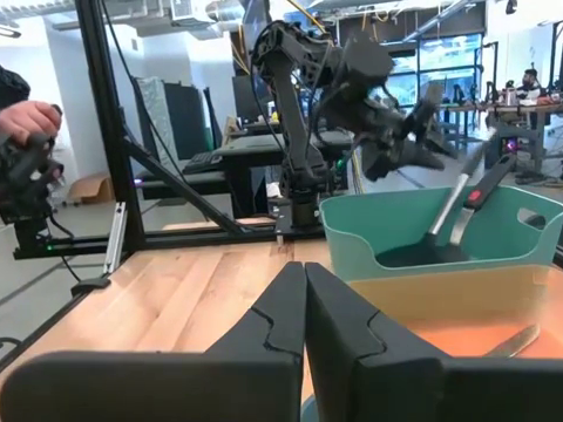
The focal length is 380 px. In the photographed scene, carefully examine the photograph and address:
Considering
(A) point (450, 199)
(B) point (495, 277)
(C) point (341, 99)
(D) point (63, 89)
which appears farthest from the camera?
(D) point (63, 89)

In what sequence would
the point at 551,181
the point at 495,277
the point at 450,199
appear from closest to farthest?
the point at 495,277 → the point at 450,199 → the point at 551,181

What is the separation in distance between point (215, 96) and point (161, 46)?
997mm

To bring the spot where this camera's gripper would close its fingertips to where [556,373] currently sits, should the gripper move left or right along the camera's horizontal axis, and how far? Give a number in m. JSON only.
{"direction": "right", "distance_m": 0.018}

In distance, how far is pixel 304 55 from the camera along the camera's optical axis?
0.595m

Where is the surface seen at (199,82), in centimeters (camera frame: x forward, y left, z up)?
(543.9, 117.0, 183.9)

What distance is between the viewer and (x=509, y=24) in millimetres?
4880

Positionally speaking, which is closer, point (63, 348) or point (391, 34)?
point (63, 348)

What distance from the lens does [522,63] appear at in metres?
4.846

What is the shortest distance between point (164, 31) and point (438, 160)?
18.319 ft

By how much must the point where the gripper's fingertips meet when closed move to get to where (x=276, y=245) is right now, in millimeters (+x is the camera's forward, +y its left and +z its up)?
(654, 19, -50)

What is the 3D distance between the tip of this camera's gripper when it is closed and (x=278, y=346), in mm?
49

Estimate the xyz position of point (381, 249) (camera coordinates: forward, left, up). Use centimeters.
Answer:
(62.7, -16.4, -6.2)

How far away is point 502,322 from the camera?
431 millimetres

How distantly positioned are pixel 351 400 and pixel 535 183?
5.026m

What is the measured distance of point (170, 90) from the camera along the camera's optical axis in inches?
216.77

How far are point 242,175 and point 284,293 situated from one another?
3.920 feet

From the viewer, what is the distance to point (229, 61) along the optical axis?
5354mm

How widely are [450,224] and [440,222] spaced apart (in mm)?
17

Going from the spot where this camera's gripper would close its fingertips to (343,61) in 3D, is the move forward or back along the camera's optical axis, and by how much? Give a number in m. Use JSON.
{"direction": "forward", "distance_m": 0.366}

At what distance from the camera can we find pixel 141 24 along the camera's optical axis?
5162 mm

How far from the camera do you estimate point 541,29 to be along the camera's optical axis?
4667 millimetres

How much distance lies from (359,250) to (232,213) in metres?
0.877

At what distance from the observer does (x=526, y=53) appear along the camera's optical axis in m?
4.816

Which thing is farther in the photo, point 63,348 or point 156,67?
point 156,67

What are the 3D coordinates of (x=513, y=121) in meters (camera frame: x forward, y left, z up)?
(4.662, -2.807, 1.088)
